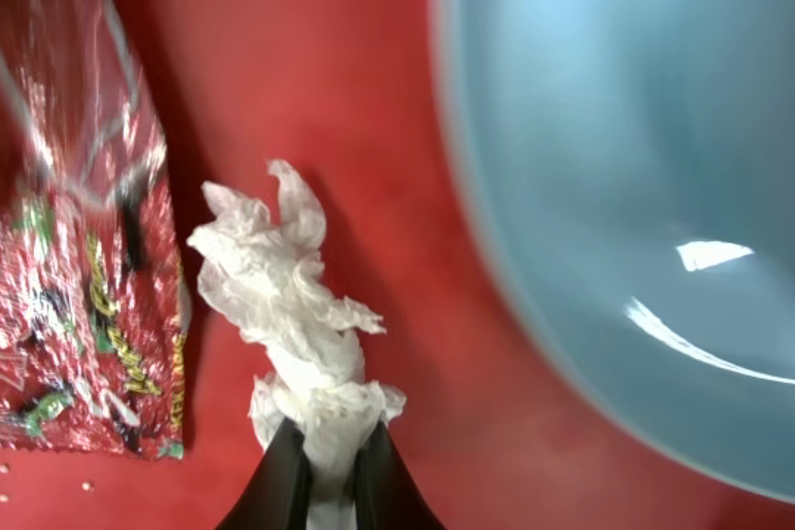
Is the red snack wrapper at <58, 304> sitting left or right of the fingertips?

The red snack wrapper at <58, 304>? left.

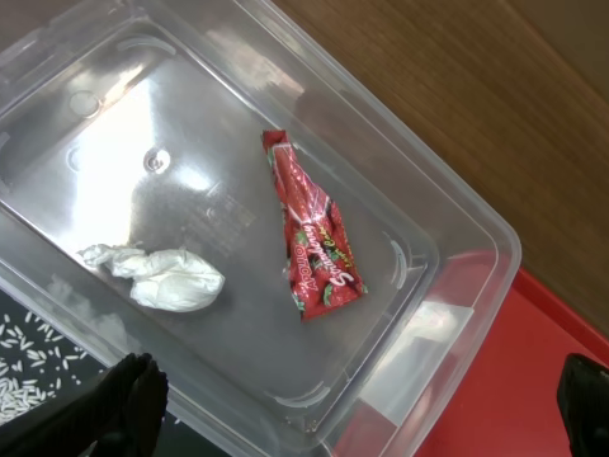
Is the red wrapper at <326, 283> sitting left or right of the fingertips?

The red wrapper at <326, 283>? left.

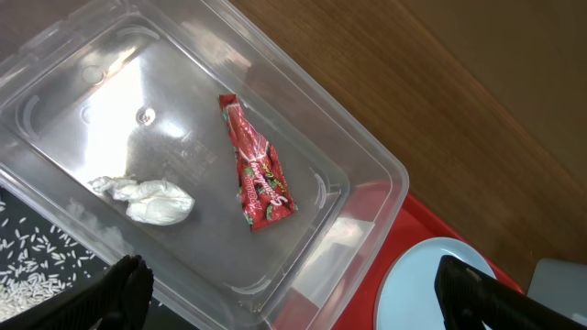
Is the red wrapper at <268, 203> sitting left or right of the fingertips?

The red wrapper at <268, 203>? left.

